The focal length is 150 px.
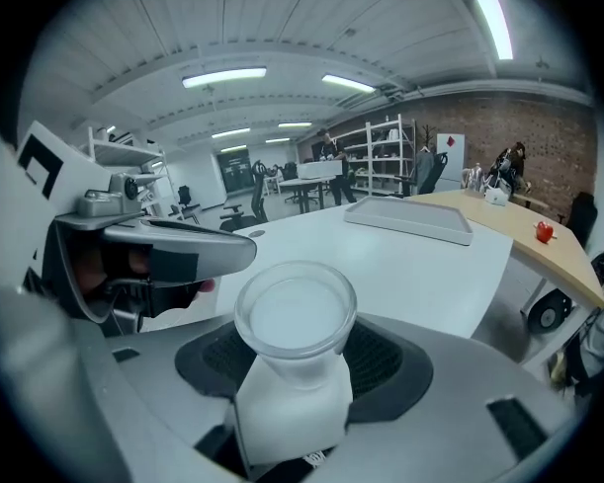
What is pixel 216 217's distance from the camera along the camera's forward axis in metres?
4.302

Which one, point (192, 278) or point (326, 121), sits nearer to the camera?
point (192, 278)

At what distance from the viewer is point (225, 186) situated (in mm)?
5852

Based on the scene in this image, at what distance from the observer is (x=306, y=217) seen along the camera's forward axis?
1.868 ft

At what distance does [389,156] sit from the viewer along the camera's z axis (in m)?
3.066

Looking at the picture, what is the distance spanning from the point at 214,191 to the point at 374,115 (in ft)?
21.473

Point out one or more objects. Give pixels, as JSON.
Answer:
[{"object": "cup", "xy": [294, 322]}]

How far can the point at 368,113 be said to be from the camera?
3366 millimetres

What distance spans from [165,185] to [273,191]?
439.9 cm

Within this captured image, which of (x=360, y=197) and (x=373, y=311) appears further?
(x=360, y=197)

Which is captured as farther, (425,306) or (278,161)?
(278,161)

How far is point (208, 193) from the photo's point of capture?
5.648 m

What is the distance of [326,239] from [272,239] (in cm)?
15.9

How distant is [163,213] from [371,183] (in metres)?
5.096

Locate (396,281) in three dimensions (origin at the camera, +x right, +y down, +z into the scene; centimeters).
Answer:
(16.3, 7.0, 22.9)

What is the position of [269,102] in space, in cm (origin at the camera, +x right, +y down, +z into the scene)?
(-78.4, -337.8, 277.7)

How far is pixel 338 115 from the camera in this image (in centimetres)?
425.1

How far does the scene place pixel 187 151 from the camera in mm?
4566
